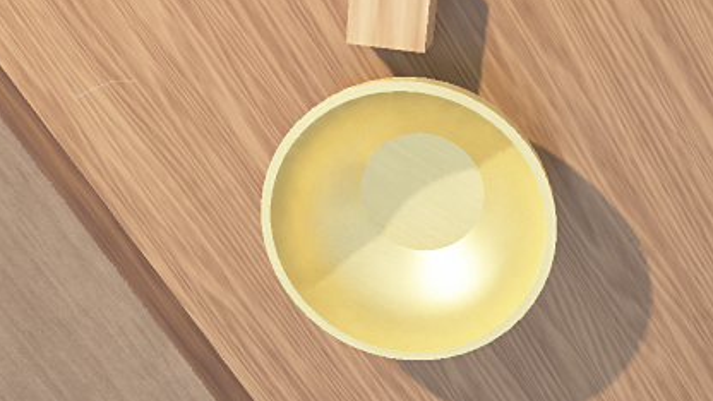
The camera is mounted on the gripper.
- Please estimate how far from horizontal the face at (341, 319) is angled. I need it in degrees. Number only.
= 83
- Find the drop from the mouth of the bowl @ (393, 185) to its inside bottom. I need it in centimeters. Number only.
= 4.8
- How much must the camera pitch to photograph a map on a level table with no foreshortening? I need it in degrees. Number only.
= 23
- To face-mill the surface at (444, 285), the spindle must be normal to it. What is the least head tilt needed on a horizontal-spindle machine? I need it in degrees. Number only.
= 49
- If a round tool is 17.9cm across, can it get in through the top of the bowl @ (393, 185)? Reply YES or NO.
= NO
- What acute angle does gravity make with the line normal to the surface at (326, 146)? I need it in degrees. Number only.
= 49
